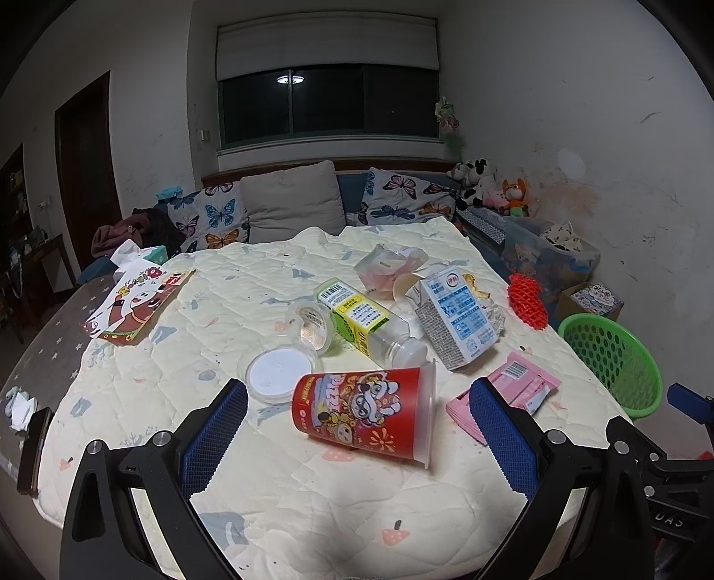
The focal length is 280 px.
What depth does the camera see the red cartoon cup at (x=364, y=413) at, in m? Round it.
0.19 m or so.
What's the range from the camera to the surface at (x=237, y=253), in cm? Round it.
Roughly 62 cm from the viewpoint.
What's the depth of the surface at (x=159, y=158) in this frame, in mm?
Maybe 1417 mm.
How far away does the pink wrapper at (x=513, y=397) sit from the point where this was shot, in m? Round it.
0.22 m, roughly.
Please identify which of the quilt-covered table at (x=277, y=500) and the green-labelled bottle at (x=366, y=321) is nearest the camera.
That's the quilt-covered table.
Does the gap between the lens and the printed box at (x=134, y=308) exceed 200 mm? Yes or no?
Yes.
